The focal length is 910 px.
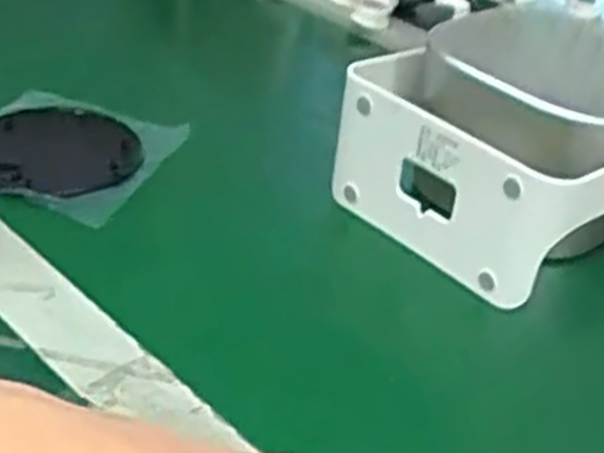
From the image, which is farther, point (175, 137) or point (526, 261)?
point (175, 137)

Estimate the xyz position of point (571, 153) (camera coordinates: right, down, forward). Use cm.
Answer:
(15.4, -4.2, 51.8)

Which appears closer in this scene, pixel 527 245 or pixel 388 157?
pixel 527 245

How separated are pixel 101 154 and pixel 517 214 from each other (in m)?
0.261

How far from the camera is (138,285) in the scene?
22.71 inches

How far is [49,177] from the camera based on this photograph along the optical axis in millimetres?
535

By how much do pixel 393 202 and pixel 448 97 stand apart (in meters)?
0.073

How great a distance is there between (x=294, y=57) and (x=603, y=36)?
41.2cm

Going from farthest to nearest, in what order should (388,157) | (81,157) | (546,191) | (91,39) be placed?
1. (91,39)
2. (81,157)
3. (388,157)
4. (546,191)

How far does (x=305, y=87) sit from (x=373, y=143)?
426 mm

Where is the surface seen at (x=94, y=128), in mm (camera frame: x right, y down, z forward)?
(-134, -63, 586)

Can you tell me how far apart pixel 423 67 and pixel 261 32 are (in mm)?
427

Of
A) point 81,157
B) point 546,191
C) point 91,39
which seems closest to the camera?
point 546,191

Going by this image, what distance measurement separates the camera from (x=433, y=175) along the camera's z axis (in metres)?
0.489

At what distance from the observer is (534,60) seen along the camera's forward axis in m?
0.588

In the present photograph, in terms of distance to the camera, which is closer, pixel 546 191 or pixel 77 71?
pixel 546 191

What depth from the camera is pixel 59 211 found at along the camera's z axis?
0.507m

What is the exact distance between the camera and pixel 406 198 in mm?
508

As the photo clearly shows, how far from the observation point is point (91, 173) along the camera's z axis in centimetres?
54.7

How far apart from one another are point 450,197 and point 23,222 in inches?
9.51

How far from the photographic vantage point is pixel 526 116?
51.6cm

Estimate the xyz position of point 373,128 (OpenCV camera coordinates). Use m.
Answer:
(0.041, -0.055, 0.514)

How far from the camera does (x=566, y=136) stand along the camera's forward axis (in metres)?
0.512
